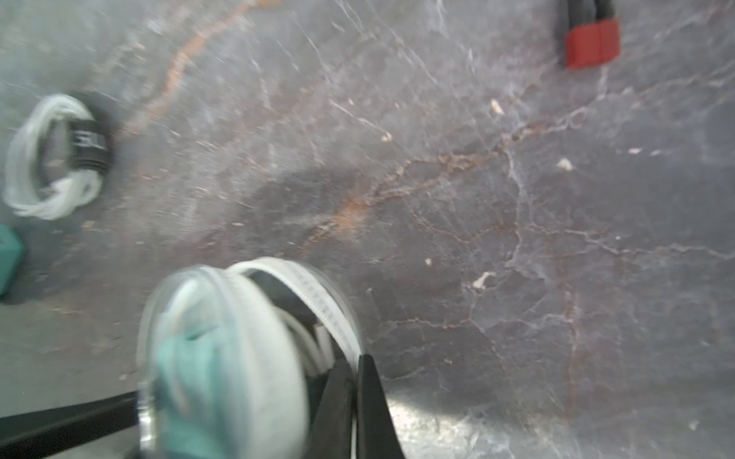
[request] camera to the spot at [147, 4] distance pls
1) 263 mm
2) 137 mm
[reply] 2
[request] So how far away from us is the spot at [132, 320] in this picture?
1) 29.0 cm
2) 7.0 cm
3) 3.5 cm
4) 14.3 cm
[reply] 4
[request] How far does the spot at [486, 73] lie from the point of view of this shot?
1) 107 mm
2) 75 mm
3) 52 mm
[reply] 1
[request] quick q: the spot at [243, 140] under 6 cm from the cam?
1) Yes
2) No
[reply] 2
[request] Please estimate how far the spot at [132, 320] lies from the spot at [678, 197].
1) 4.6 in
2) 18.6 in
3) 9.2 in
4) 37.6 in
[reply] 3
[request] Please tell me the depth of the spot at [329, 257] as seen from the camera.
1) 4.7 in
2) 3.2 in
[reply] 1
